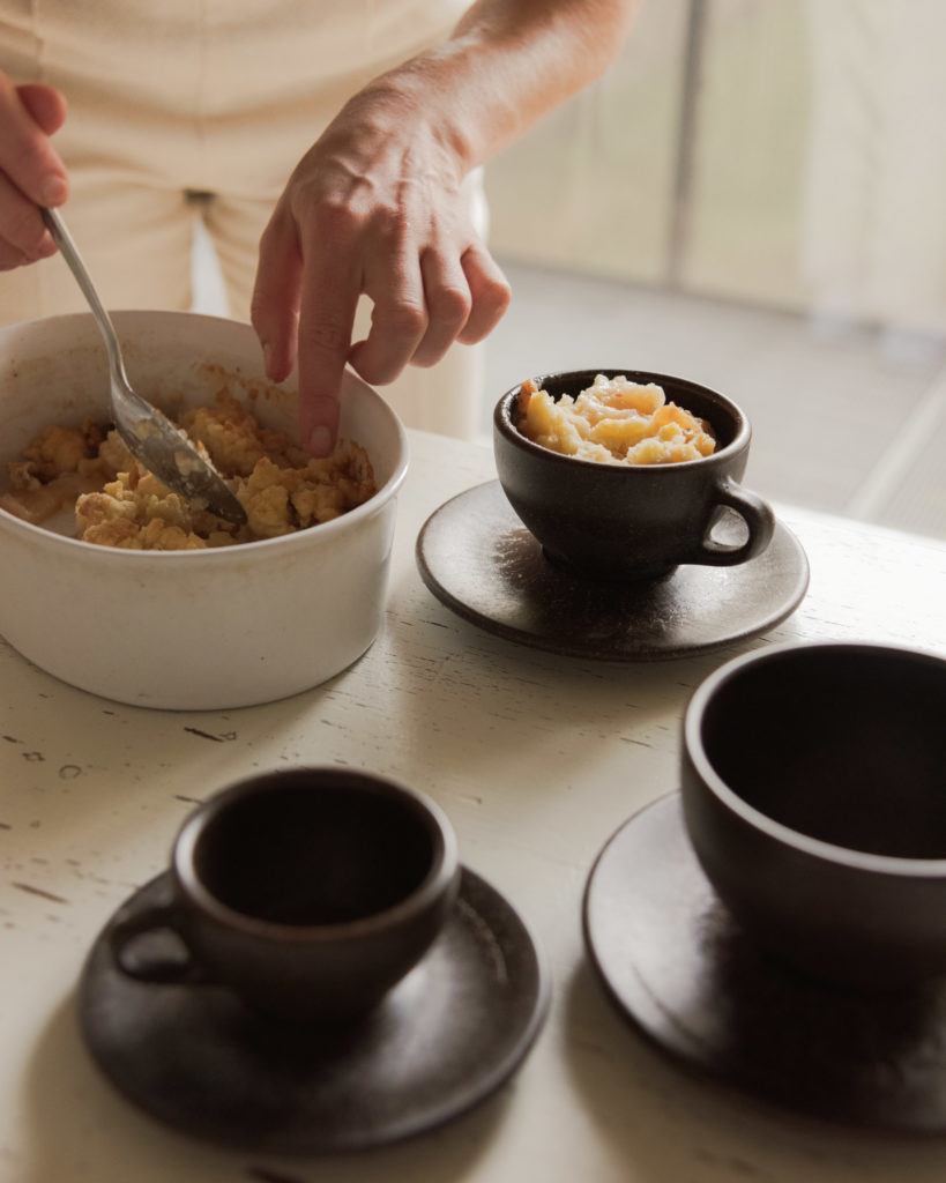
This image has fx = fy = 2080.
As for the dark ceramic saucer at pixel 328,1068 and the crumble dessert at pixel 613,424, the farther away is the crumble dessert.
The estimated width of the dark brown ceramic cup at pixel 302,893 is 2.6 inches.
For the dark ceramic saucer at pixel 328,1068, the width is 4.6 inches.
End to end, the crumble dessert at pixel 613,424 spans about 2.8 inches.
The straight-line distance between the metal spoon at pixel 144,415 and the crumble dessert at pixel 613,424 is 6.9 inches.
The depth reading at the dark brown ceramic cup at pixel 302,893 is 22.4 inches.
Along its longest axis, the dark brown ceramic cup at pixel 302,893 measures 3.7 inches.
